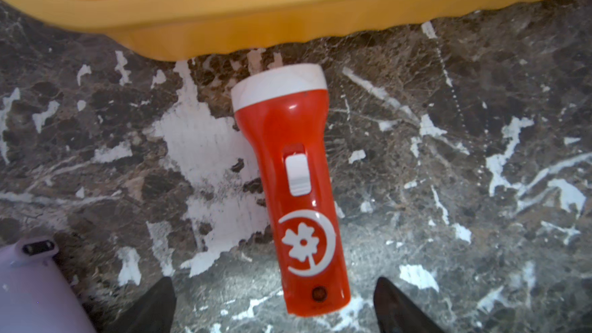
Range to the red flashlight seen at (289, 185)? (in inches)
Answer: approximately 4.1 in
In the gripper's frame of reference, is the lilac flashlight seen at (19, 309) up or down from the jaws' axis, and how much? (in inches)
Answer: down 1.0 in
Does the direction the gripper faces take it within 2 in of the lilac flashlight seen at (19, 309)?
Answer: no
